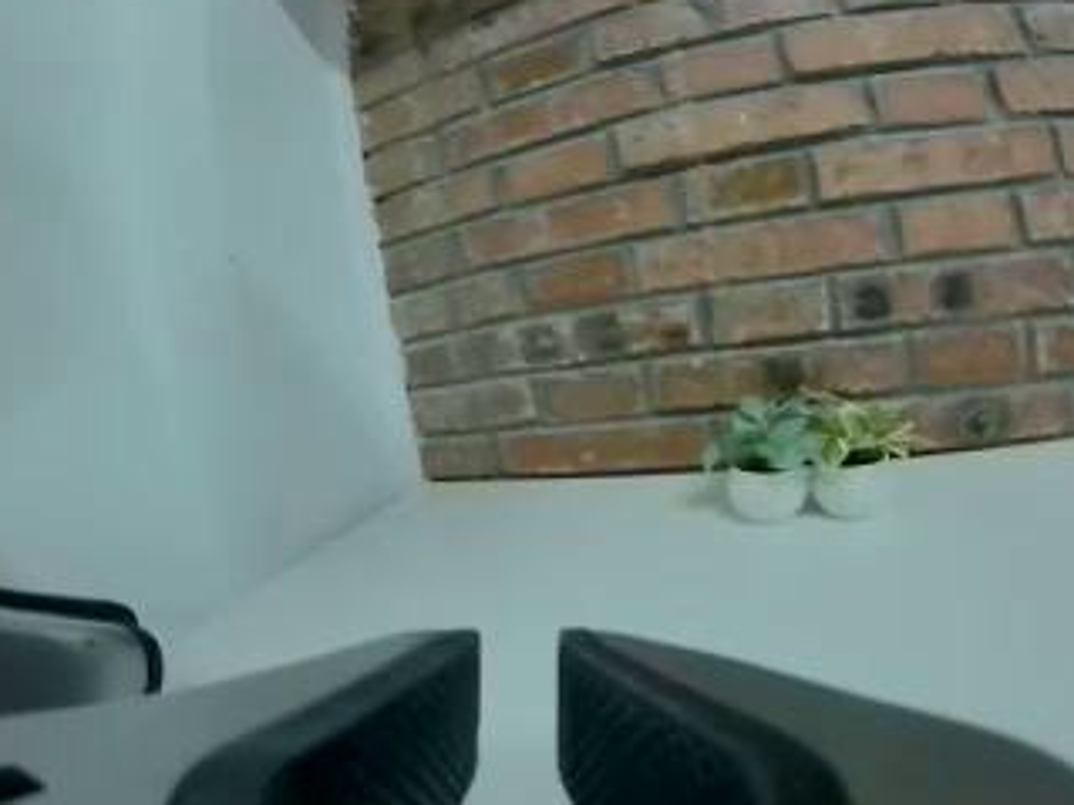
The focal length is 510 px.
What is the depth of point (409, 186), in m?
0.57
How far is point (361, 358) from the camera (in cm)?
57.2
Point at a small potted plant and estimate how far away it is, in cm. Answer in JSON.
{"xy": [762, 446], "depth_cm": 34.6}
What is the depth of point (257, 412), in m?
0.45
